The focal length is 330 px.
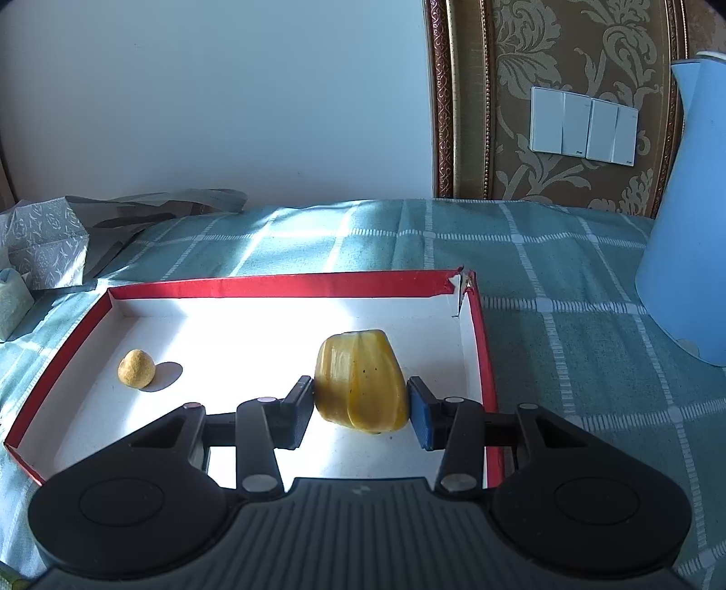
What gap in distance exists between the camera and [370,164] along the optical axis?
510 millimetres

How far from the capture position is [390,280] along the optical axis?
0.225 metres

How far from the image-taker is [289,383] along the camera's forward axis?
0.198m

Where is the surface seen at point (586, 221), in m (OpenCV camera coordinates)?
(0.257, -0.091, 0.315)

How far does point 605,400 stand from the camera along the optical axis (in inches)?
6.40

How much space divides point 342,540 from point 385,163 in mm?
530

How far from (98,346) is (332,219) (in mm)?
274

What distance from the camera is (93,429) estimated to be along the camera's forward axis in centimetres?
17.6

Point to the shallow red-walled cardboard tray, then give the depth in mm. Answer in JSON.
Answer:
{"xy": [291, 285], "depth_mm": 238}

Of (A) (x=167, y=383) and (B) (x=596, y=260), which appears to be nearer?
(A) (x=167, y=383)

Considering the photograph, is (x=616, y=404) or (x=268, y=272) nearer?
(x=616, y=404)

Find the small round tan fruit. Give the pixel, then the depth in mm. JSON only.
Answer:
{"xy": [136, 369], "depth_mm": 190}

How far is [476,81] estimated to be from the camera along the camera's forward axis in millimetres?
331

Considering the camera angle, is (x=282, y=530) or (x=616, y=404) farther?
(x=616, y=404)

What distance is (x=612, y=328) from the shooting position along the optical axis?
8.06 inches

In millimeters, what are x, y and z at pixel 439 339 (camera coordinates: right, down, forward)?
(50, 24, 209)

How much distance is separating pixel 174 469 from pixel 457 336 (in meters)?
0.184

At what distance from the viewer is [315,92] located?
447 millimetres

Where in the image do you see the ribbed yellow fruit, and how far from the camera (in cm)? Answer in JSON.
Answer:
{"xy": [361, 381], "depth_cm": 12.4}

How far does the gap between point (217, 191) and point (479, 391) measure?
1.256 ft
